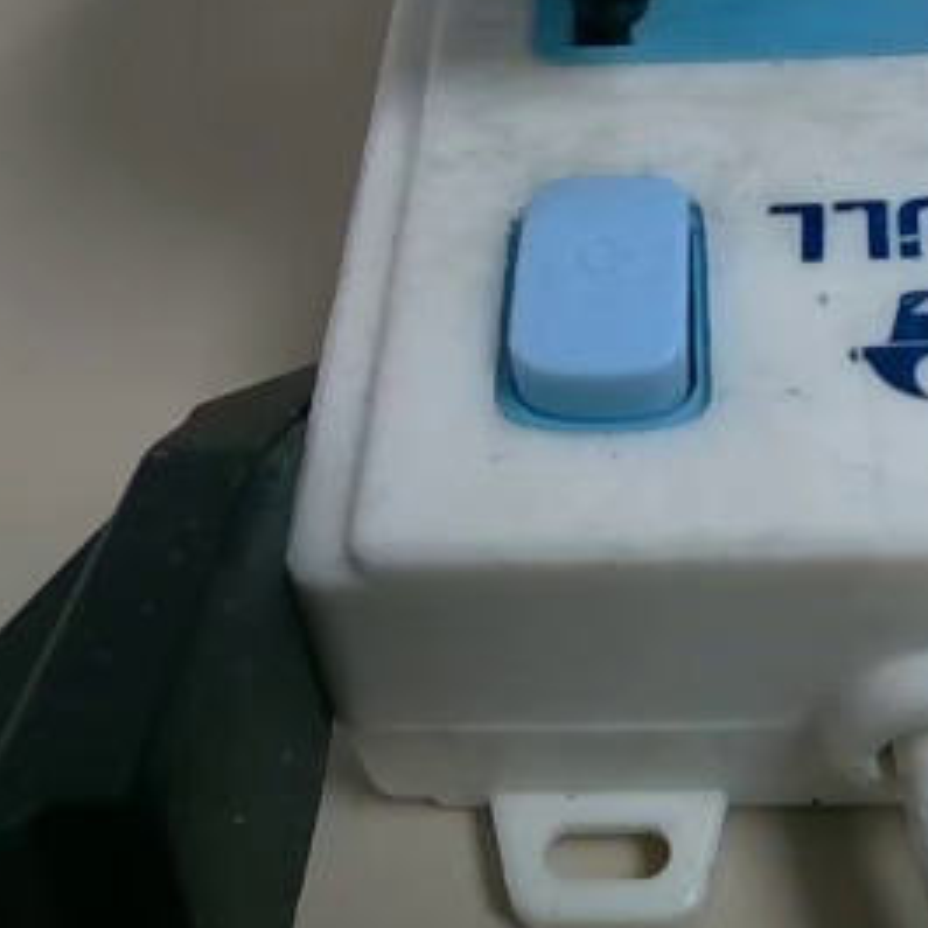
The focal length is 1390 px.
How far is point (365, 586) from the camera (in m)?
0.077
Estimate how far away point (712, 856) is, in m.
0.095
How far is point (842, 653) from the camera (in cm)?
7.9
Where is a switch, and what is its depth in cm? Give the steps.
Position in the image: (604, 239)
Edge pixels: (509, 299), (691, 299)
Apparent size = 691 - 509 = 182 px
True size ≈ 1.1 cm
Depth = focal length × true size / apparent size = 1390 × 1.1 / 182 = 8.4 cm
